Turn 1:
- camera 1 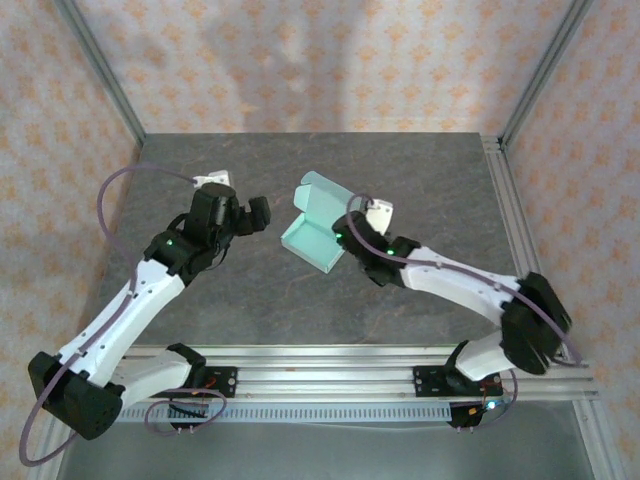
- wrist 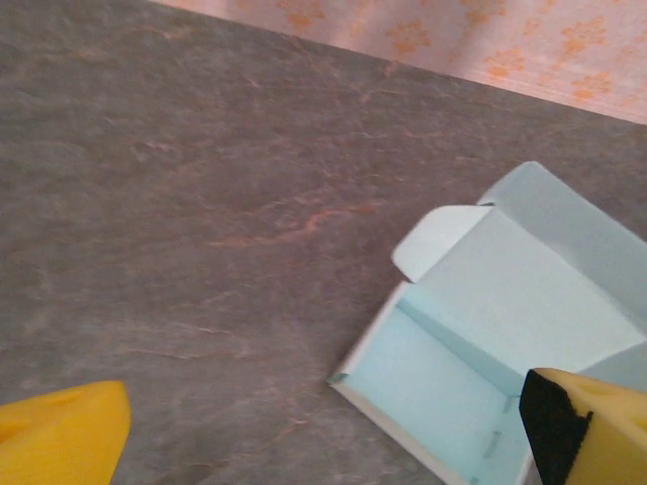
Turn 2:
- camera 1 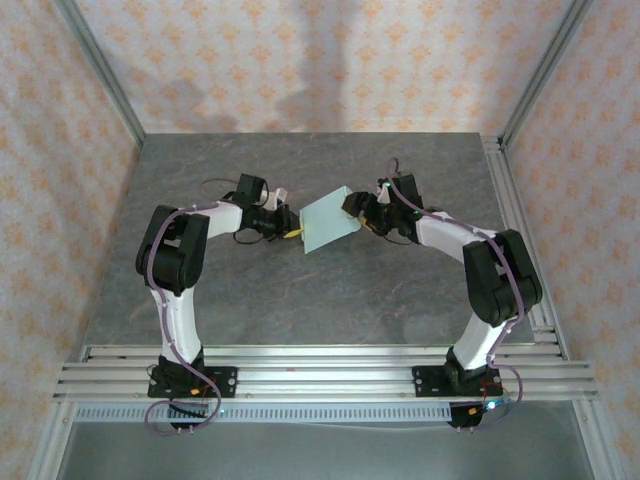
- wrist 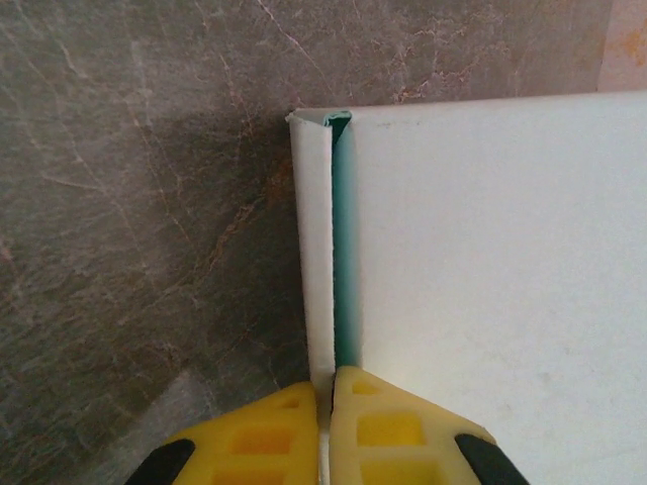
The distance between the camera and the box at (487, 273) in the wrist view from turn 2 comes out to 113 mm.
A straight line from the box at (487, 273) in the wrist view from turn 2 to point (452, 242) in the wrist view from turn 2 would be 17 mm long.
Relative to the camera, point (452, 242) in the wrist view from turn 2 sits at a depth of 107 mm.
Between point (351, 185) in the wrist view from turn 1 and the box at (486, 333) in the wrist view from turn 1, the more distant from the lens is point (351, 185) in the wrist view from turn 1.
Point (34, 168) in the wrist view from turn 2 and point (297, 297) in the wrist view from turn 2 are 76 mm apart.
